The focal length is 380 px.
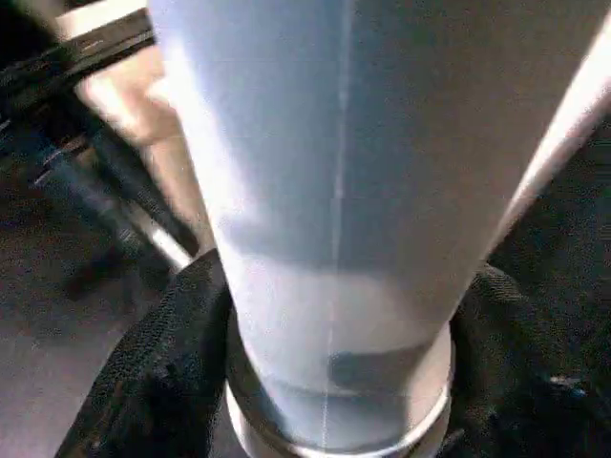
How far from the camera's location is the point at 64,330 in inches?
7.28

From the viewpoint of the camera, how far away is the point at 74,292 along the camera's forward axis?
19.9 cm

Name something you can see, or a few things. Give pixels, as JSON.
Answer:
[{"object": "tube", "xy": [325, 191]}]

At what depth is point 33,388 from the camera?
6.54 inches

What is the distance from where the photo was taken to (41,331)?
7.27 inches

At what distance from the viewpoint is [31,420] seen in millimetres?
157

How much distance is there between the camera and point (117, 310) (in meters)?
0.191
